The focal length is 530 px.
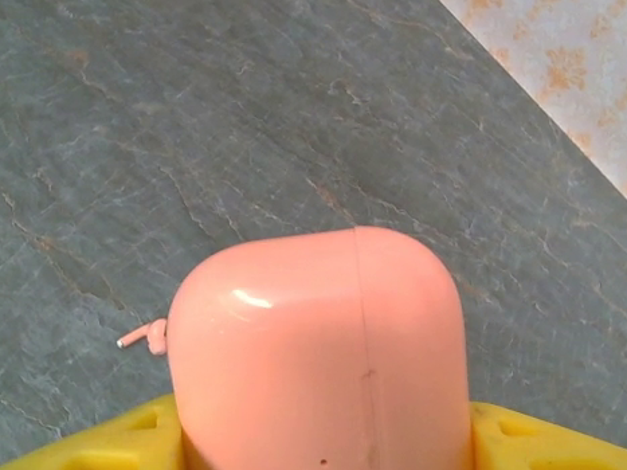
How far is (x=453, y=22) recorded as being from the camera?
24.72 inches

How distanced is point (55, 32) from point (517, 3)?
0.485 m

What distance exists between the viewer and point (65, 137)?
15.85 inches

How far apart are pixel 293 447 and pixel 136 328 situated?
0.294m

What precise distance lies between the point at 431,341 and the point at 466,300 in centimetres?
36.5

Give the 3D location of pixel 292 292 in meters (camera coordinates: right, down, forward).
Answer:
(-0.003, 0.008, 0.071)

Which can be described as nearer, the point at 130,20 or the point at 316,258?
the point at 316,258

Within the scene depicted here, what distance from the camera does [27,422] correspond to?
300 millimetres

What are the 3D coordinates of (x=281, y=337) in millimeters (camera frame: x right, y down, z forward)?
(-4, 14, 70)

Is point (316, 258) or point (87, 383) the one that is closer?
point (316, 258)

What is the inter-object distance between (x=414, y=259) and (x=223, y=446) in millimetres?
37

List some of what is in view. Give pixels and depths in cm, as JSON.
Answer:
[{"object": "coral case", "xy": [320, 382], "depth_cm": 7.0}]

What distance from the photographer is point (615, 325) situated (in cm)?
44.6

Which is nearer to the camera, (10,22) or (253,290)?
(253,290)

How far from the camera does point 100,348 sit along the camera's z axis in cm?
33.0

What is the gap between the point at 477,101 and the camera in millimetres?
557

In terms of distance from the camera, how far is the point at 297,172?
44.2 centimetres

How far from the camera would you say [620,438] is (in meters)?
0.389
